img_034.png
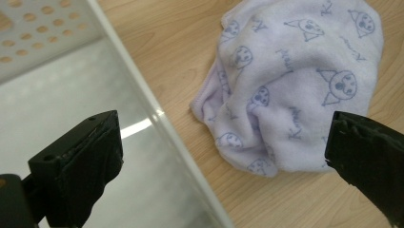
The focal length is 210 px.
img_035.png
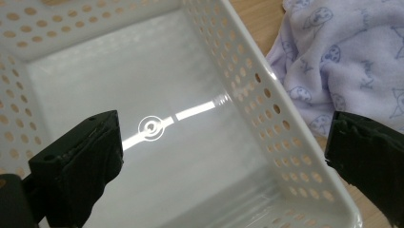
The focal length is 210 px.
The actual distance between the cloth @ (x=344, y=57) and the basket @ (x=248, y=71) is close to 4in.
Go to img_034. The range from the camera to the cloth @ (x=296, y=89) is 6in.
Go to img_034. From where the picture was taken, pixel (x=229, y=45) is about 7in away.
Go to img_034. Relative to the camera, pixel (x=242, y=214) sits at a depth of 8in.
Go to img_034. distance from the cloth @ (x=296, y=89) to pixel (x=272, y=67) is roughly 1in
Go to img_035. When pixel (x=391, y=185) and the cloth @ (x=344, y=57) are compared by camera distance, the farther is the cloth @ (x=344, y=57).
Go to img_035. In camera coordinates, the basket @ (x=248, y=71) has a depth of 7in.
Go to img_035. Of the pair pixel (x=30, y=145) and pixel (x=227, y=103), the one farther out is pixel (x=227, y=103).
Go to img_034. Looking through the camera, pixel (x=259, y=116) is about 7in away.
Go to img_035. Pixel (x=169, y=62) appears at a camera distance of 10in.
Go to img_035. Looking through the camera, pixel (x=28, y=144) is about 7in away.
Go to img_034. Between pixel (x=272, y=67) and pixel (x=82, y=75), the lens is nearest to pixel (x=272, y=67).
